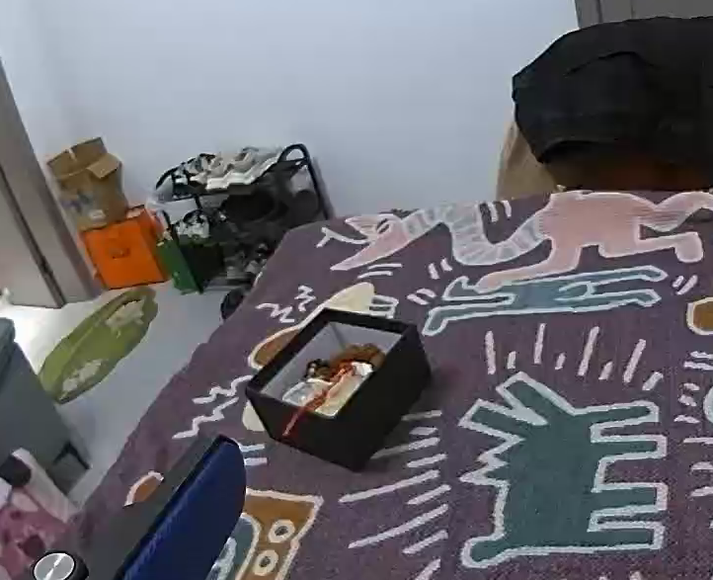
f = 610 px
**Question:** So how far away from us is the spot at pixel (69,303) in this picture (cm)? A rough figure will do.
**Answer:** Looking through the camera, the spot at pixel (69,303) is about 299 centimeters away.

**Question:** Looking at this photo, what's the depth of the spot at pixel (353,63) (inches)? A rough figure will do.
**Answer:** The spot at pixel (353,63) is at a depth of 78 inches.

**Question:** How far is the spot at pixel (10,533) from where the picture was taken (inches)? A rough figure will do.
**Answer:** Looking through the camera, the spot at pixel (10,533) is about 53 inches away.

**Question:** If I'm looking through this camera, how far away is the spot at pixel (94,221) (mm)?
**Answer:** Measured from the camera, the spot at pixel (94,221) is 2720 millimeters away.

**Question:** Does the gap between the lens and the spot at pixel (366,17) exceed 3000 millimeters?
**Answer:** Nope.

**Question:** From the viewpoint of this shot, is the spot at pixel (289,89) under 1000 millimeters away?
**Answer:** Nope.

